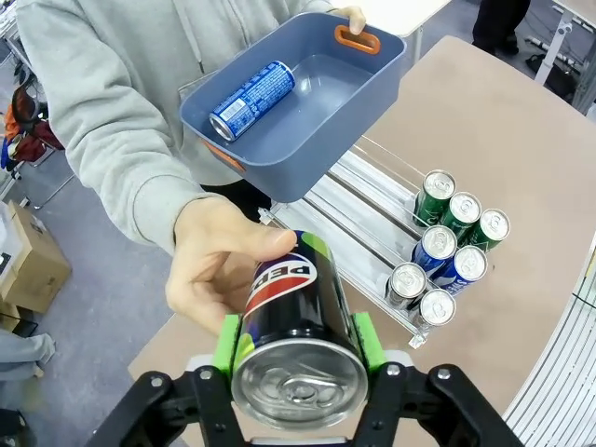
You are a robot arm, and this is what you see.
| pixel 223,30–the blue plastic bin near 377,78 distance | 255mm. |
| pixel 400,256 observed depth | 587mm. |
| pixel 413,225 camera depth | 605mm. |
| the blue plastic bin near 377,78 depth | 365mm. |
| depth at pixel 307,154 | 358mm. |
